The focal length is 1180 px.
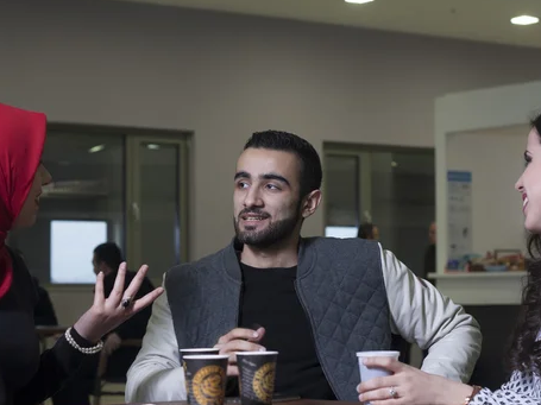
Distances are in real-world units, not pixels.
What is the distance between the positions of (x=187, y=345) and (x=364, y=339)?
444 millimetres

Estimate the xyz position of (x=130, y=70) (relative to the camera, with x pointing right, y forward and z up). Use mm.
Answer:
(-1131, 9487, 1064)

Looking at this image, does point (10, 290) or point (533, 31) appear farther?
point (533, 31)

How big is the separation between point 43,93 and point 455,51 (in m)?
4.15

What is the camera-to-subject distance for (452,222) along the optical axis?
915 centimetres

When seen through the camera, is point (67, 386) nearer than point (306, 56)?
Yes

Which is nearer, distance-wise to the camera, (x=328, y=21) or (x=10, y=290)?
(x=10, y=290)

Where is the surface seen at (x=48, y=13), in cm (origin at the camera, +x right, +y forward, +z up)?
(-173, 914, 147)

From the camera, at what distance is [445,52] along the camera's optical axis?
36.5ft

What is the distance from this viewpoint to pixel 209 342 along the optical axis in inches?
115

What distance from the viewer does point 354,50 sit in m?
10.6

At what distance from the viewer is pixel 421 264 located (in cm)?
1124

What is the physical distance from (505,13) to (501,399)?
792cm

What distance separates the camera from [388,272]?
3.06 metres

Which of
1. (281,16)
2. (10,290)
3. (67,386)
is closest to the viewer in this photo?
(10,290)

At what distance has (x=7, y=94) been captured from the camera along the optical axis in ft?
29.3

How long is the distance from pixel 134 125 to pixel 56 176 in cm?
76

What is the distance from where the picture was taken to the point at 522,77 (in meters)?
11.5

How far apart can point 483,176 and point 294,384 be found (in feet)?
22.1

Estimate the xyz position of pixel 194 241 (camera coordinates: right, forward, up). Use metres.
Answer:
(-0.63, 9.74, -0.32)

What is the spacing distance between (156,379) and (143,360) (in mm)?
144

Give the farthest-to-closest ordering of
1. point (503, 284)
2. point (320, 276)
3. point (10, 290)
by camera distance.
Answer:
point (503, 284) > point (320, 276) > point (10, 290)

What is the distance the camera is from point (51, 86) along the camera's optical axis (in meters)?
9.13
